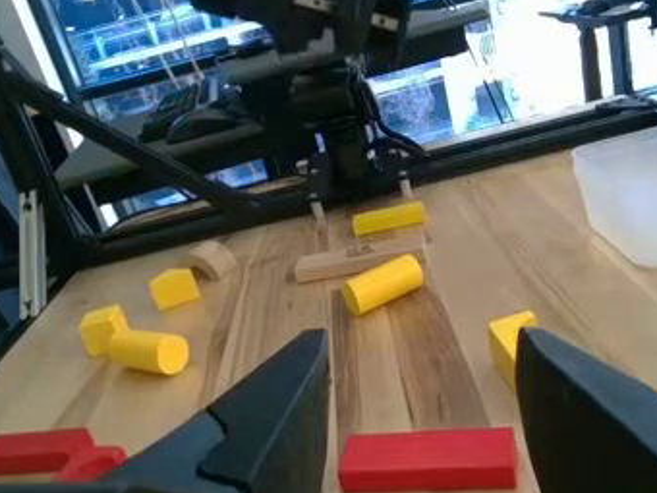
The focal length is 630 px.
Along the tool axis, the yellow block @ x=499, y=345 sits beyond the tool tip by 9.3 in.
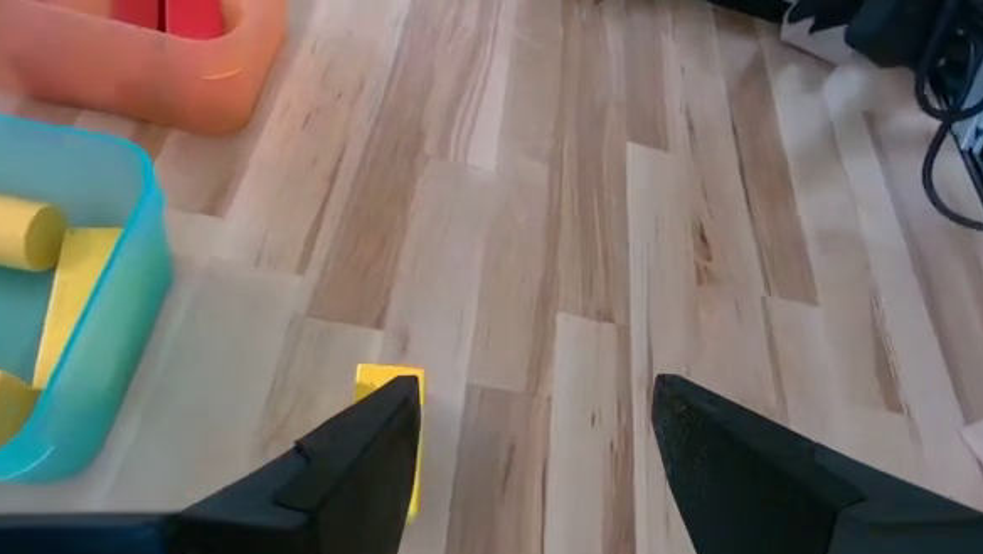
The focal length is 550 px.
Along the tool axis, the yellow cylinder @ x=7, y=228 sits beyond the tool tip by 4.7 in.
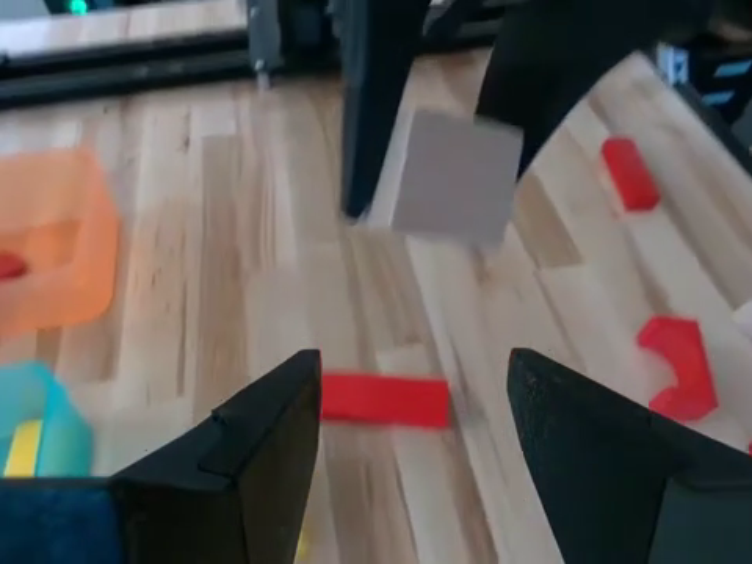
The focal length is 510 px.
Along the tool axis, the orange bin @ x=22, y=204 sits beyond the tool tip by 12.7 in.
